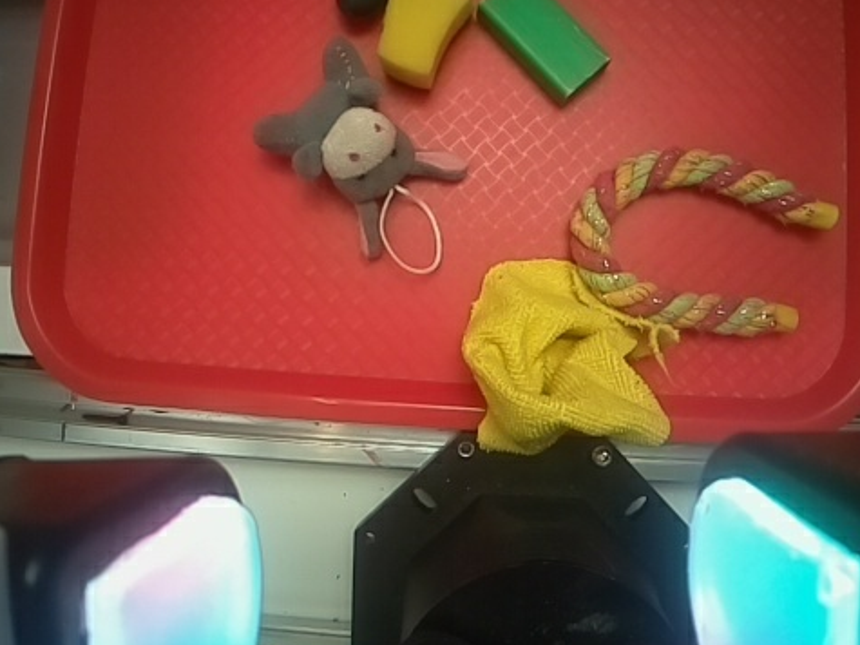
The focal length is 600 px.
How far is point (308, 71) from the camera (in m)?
0.29
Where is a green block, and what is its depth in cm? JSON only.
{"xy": [544, 33], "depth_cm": 27.1}
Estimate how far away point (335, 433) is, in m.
0.28
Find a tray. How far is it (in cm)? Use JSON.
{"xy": [180, 279], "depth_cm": 28.3}
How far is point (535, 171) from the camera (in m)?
0.28
